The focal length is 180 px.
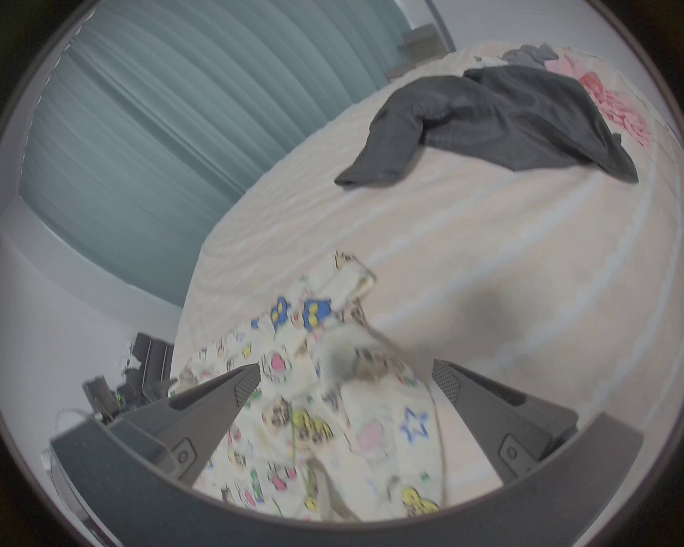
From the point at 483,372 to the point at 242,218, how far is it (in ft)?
2.62

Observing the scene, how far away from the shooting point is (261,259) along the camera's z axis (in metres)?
0.38

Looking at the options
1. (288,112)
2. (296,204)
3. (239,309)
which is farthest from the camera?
(288,112)

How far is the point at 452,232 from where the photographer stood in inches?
6.77

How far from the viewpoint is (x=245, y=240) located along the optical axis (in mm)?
495

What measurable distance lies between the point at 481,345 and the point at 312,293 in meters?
0.18

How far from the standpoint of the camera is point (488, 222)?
152 millimetres

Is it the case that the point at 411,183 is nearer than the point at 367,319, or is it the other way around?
the point at 367,319

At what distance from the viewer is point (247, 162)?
103.0 cm

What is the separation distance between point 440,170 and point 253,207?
643 millimetres

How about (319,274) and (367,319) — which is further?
(319,274)

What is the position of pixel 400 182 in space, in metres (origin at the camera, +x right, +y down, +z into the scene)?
(0.088, -0.135, 0.251)

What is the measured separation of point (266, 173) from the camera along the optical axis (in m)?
0.86

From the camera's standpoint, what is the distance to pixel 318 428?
0.438ft

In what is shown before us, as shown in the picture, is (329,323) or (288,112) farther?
(288,112)

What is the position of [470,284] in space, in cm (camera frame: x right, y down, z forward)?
(11.3, 1.0, 14.0)

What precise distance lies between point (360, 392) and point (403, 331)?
0.213ft

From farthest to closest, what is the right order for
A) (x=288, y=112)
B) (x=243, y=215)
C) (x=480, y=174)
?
(x=288, y=112)
(x=243, y=215)
(x=480, y=174)

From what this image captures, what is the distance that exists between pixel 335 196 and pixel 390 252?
19.0cm

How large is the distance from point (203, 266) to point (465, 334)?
0.92 metres

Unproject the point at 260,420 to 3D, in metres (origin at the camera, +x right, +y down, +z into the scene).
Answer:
(-0.104, 0.188, 0.185)

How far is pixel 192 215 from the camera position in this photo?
1138 mm

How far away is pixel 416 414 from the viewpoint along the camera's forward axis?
0.12 meters
